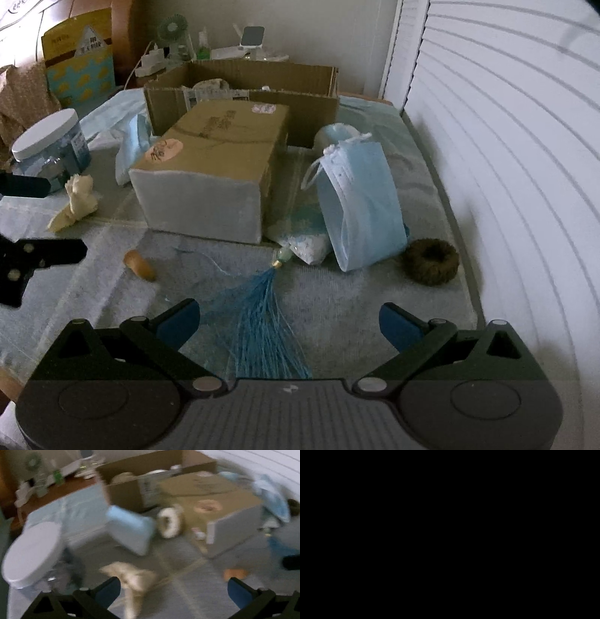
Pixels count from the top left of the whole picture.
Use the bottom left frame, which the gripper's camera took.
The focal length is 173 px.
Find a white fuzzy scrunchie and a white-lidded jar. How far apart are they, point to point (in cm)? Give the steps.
White fuzzy scrunchie: pixel (168, 523), depth ≈ 24.7 cm
White-lidded jar: pixel (30, 553), depth ≈ 14.0 cm
Difference in the image plane ≈ 15.4 cm
Depth difference = 24.7 − 14.0 = 10.7 cm
Straight-line distance = √(difference in the image plane² + depth difference²) = √(15.4² + 10.7²) = 18.8 cm
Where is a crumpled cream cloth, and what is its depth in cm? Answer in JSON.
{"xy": [130, 579], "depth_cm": 17.1}
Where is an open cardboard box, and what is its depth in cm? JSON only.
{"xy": [153, 475], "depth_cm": 26.3}
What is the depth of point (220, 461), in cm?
49.8
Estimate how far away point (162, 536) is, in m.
0.25
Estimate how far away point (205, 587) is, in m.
0.18
